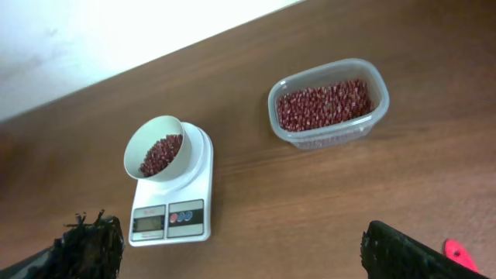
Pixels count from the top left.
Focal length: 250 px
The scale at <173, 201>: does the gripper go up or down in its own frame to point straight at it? Down.
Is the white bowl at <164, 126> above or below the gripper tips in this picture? Above.
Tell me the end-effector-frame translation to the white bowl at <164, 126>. Left: 15.3 cm, then down: 10.1 cm, then forward: 36.2 cm.
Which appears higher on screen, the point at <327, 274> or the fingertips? The fingertips.
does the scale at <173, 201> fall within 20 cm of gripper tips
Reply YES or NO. NO.
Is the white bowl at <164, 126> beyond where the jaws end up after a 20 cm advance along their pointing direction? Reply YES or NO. YES.
